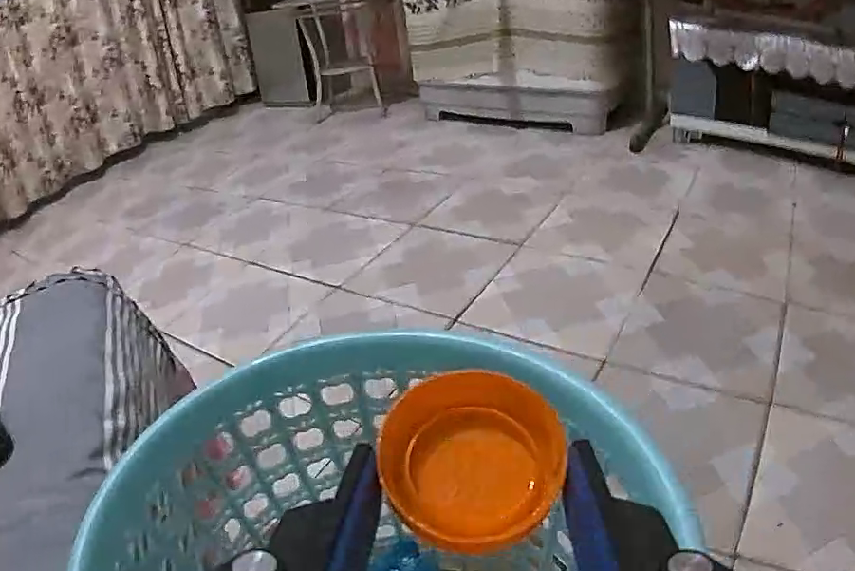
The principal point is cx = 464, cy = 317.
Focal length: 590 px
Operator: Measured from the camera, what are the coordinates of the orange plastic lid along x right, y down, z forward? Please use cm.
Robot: 0.1, 3.2, 11.6
